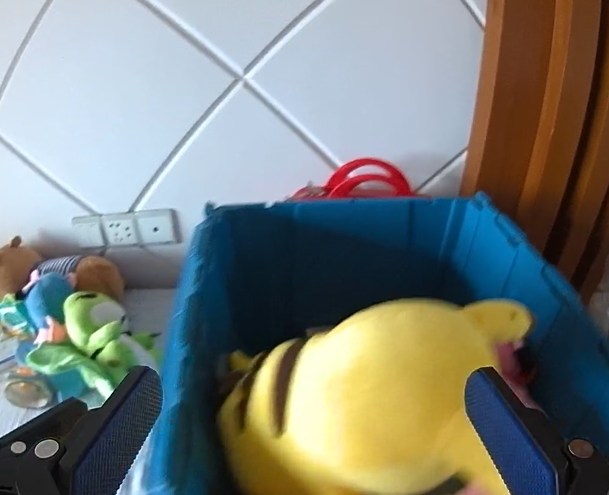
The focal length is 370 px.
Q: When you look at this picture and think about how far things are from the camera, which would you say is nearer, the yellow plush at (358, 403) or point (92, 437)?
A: Point (92, 437)
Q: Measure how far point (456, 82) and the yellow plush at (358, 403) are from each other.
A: 67 cm
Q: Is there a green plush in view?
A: Yes, on the left.
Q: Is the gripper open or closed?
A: Open.
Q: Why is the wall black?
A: It isn't; the wall is white.
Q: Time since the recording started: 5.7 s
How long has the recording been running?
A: The recording has been running for 5.7 seconds.
